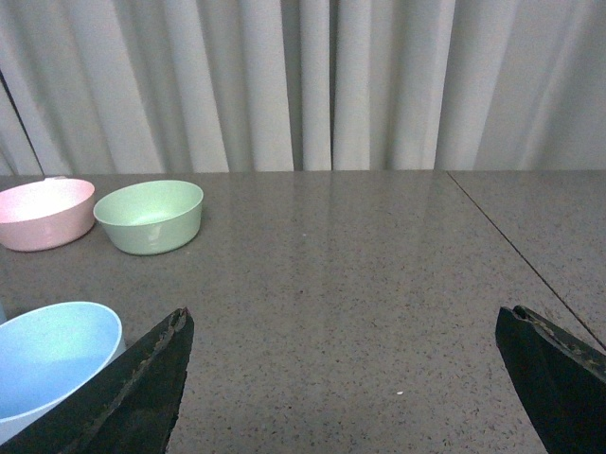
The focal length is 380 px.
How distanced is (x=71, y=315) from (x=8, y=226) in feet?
0.80

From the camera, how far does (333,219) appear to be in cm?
48.1

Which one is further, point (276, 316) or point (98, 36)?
point (98, 36)

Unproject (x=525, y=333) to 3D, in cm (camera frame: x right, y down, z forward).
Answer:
(5.2, 2.4, 8.7)

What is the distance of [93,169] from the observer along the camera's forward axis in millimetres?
657

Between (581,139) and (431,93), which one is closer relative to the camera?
(431,93)

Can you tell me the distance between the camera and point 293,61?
56.9cm

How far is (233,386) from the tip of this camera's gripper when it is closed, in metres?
0.19

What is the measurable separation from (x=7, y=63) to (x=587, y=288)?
0.79 m

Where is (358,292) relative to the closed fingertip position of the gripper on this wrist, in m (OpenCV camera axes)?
(0.043, 0.035, 0.251)

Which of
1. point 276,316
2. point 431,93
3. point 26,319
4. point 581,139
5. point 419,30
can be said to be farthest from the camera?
point 581,139

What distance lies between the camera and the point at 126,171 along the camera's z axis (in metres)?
0.64

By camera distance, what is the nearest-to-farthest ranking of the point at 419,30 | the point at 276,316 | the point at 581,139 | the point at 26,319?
the point at 26,319 < the point at 276,316 < the point at 419,30 < the point at 581,139

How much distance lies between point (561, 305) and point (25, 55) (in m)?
0.76

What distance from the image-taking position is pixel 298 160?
66.1 centimetres

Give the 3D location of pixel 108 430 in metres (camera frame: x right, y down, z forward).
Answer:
(-0.034, 0.034, 0.064)

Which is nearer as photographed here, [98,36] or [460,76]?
[98,36]

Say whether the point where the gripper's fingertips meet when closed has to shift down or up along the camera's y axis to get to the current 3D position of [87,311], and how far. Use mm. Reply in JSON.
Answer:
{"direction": "down", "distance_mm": 25}

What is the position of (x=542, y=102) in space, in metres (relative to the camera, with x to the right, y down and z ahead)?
(0.390, -0.211, 0.611)

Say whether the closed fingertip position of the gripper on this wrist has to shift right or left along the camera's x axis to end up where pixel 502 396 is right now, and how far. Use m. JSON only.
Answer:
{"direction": "right", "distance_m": 0.126}

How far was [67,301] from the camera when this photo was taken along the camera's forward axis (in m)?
0.34

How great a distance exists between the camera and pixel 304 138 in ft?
2.04

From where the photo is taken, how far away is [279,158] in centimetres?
63.2

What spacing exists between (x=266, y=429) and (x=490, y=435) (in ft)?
0.45

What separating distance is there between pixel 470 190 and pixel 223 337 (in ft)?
1.41

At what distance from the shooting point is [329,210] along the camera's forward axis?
50.6 cm

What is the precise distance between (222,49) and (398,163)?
0.33 m
